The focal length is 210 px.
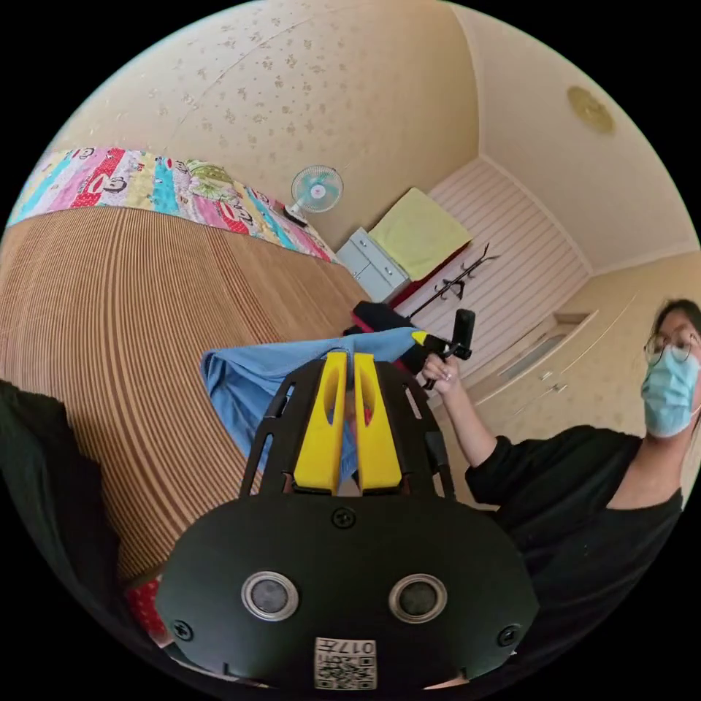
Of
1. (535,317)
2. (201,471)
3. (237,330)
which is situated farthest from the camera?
(535,317)

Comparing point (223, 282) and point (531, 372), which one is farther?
point (531, 372)

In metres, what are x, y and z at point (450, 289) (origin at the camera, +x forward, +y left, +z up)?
(2.454, -1.265, 0.908)

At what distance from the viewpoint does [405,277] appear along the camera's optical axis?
225.9 centimetres

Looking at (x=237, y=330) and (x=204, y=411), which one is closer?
(x=204, y=411)

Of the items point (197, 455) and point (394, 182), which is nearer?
point (197, 455)

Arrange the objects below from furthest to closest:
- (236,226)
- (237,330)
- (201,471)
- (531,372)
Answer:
(531,372)
(236,226)
(237,330)
(201,471)

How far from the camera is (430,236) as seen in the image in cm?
214.5

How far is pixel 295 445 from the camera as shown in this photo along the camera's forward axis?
7.1cm

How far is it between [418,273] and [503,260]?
120.1 centimetres

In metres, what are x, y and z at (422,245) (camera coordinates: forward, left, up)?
(2.213, -0.833, 1.373)

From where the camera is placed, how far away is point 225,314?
16.70 inches

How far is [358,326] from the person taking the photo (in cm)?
90.5

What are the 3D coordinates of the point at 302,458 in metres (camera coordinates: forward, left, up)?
(0.068, 0.018, -0.036)

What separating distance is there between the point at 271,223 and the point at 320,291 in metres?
0.602

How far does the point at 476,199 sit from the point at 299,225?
2438 millimetres

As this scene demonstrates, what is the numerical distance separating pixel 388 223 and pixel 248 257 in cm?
231.4

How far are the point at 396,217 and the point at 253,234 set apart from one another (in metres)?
2.168

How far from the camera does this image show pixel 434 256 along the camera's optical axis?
220.0cm

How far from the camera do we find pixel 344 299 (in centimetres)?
104.4

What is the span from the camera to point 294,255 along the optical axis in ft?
3.103

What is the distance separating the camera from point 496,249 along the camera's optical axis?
6.808 ft

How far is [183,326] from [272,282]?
38.9cm
